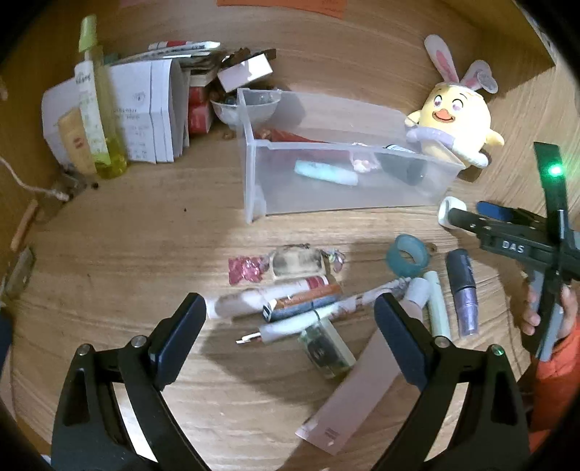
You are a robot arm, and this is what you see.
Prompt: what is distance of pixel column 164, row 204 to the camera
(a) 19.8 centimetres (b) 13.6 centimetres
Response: a

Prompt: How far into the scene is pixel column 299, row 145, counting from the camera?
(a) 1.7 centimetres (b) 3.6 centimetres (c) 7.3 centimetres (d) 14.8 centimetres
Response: d

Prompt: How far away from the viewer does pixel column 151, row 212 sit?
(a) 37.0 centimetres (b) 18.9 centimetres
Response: b

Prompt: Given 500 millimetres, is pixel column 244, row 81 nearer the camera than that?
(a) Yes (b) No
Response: a

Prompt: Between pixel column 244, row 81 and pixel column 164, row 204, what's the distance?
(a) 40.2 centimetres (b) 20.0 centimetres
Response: b

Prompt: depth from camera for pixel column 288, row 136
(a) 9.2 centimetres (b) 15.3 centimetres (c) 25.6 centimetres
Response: c

